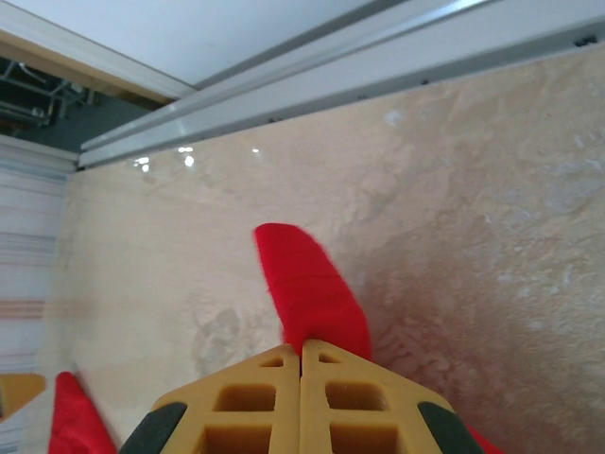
distance from camera to point (325, 144): 189 millimetres.
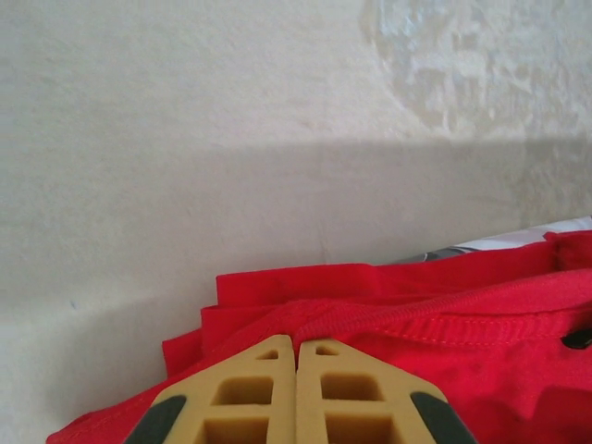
distance from camera to point (199, 296): 128 millimetres.
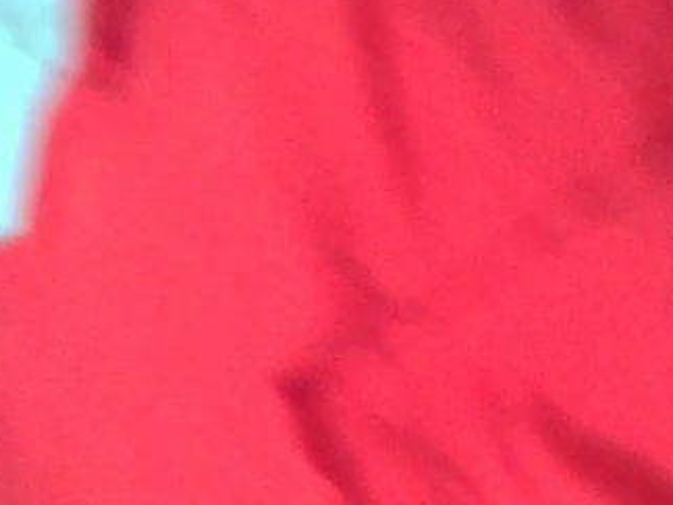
distance from camera to point (152, 173): 371 millimetres.
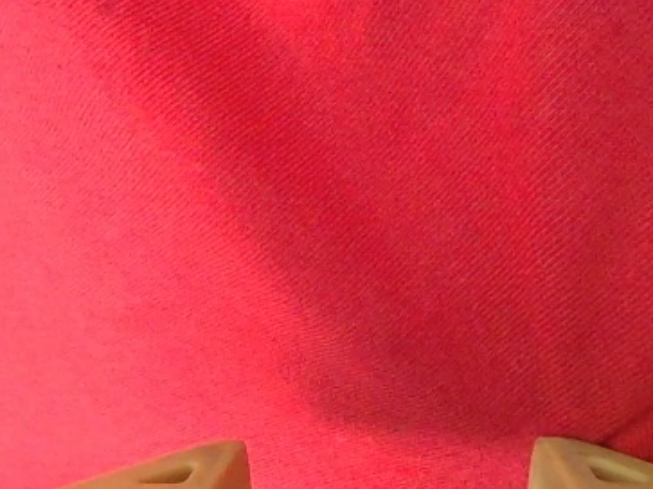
distance from camera to point (621, 272): 77 millimetres.
